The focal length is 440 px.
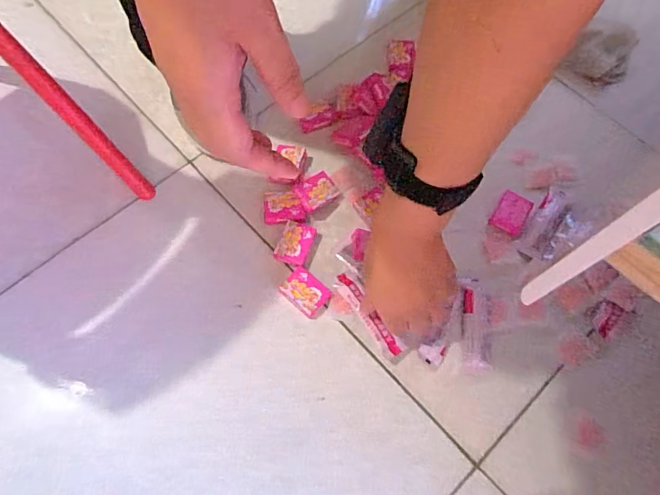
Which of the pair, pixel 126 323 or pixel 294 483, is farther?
pixel 126 323

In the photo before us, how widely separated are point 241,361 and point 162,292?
0.133 m

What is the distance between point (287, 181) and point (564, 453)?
0.444m

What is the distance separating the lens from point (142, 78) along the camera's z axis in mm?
613

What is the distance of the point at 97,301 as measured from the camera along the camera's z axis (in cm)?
51.3

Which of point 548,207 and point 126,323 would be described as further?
point 548,207

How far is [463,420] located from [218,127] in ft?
1.359

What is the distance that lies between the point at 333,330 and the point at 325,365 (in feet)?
0.135

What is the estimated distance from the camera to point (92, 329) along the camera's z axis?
49.8 cm

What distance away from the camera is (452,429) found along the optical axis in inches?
18.93

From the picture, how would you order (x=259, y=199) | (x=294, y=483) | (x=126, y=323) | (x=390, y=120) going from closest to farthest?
(x=390, y=120), (x=294, y=483), (x=126, y=323), (x=259, y=199)

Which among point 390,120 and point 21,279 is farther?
point 21,279

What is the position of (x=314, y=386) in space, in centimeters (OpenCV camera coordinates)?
(-1.8, 15.8, 48.9)

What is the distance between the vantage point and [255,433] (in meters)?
0.467

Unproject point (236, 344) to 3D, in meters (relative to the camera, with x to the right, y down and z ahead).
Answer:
(-0.109, 0.114, 0.504)

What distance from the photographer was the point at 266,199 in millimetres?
557

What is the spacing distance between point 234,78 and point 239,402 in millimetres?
364

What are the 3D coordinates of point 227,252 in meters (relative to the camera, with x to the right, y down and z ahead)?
(-0.131, 0.007, 0.549)

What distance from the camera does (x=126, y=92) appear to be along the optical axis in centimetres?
61.6

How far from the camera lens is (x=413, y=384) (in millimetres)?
495

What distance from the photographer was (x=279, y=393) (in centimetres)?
48.5

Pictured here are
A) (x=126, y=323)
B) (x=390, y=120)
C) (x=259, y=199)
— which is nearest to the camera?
(x=390, y=120)

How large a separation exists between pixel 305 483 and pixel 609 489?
0.310m
